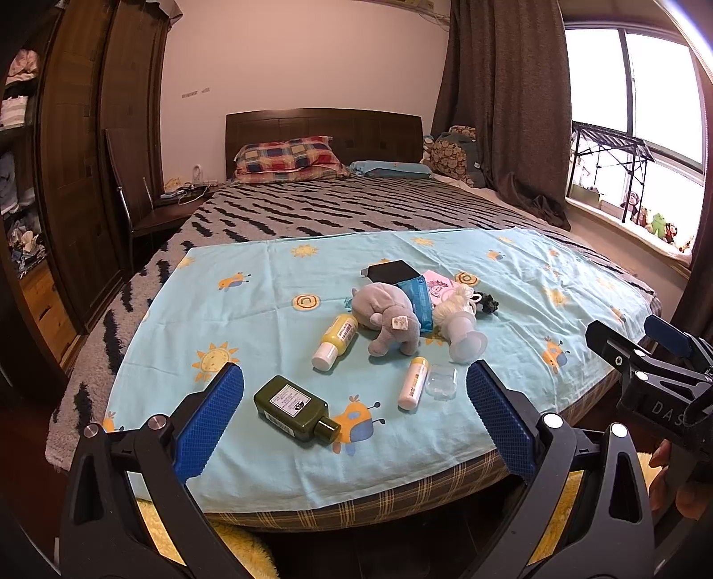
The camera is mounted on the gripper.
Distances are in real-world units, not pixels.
* **the point at <450, 138>–the point at <137, 350> distance:** 6.9 ft
* **deeper of the point at <137, 350> and the point at <450, 80>:** The point at <450, 80>
* **straight-line distance the point at <279, 143> to the point at <587, 361>:** 6.0 ft
